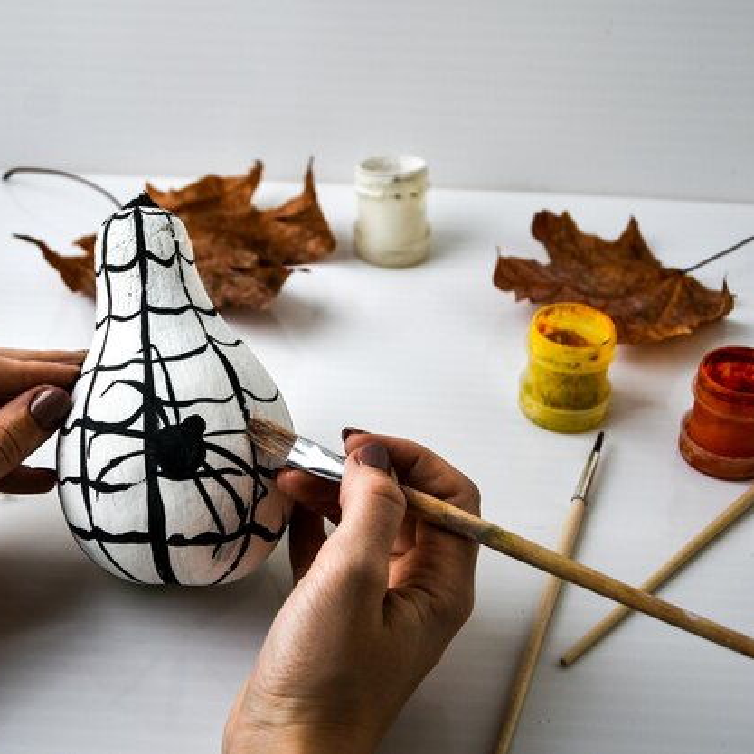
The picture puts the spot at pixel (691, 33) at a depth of 756 mm.
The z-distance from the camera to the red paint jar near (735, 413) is 602 mm.
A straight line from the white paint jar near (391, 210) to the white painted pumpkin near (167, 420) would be 246 mm long.
